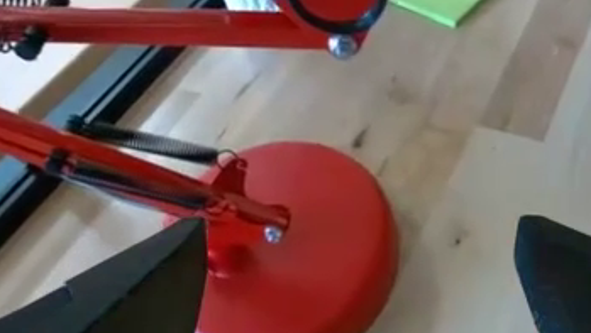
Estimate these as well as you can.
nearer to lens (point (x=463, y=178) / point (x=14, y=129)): point (x=14, y=129)
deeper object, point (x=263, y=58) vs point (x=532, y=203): point (x=263, y=58)
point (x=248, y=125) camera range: 0.432 metres
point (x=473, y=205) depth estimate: 0.336 metres
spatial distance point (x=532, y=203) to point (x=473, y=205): 0.035 metres
